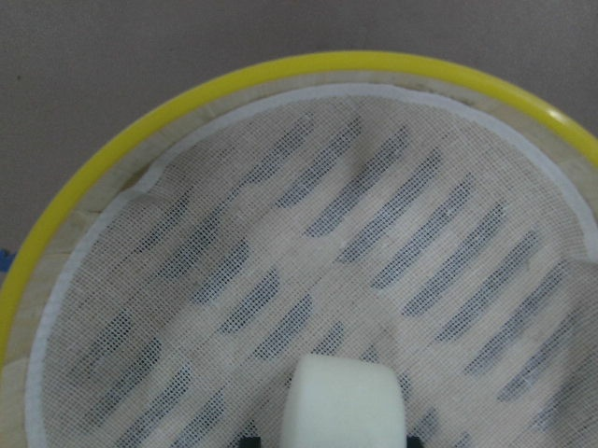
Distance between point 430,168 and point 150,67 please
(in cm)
11.9 centimeters
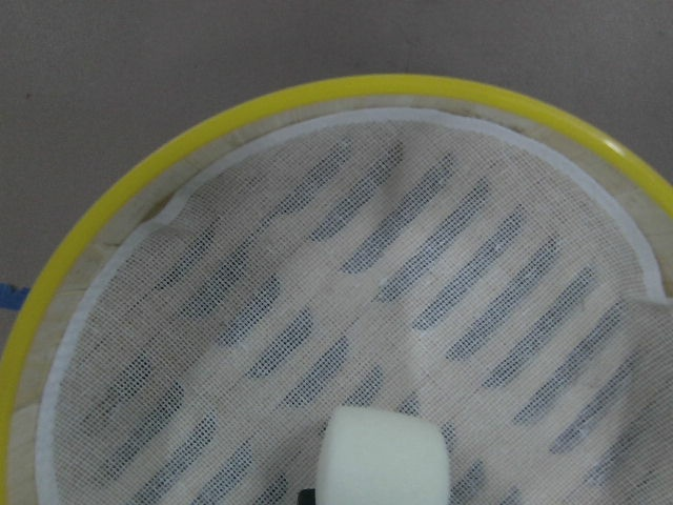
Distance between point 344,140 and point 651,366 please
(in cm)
11.5 centimeters
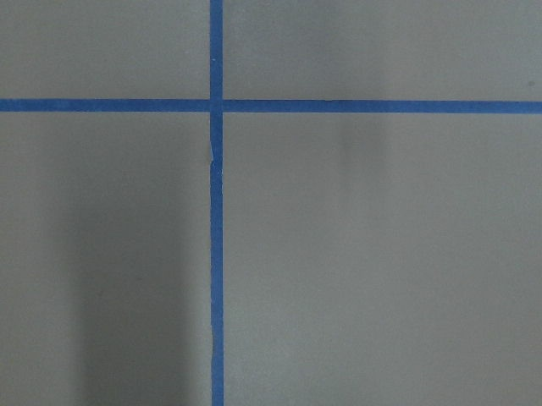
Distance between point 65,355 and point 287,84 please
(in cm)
29.6 centimeters
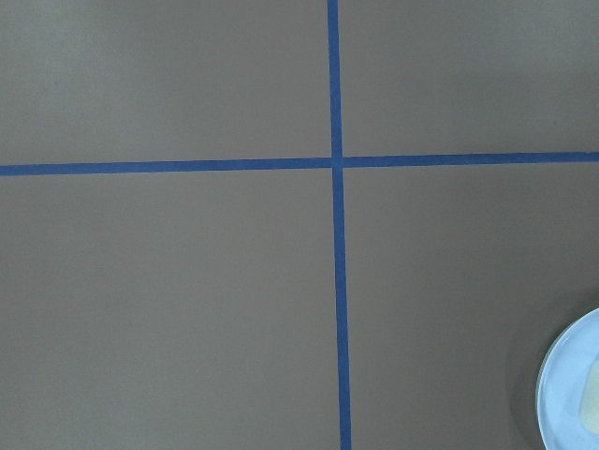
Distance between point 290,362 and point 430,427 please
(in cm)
12.5 centimeters
